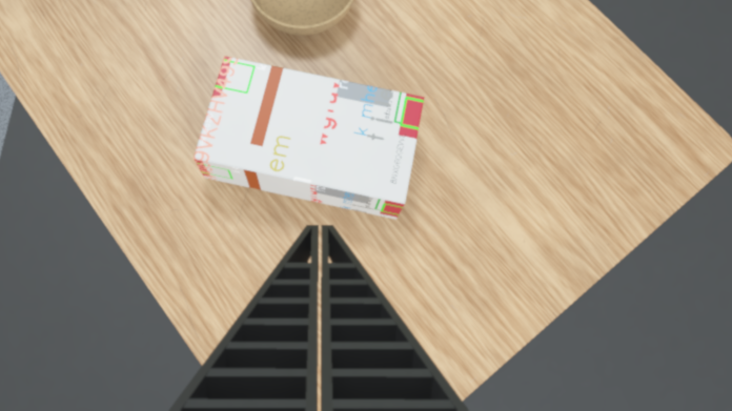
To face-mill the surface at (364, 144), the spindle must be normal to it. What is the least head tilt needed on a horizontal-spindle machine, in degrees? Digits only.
90
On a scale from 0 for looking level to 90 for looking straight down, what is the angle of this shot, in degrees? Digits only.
75
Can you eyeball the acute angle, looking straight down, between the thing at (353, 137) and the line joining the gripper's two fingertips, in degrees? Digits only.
12
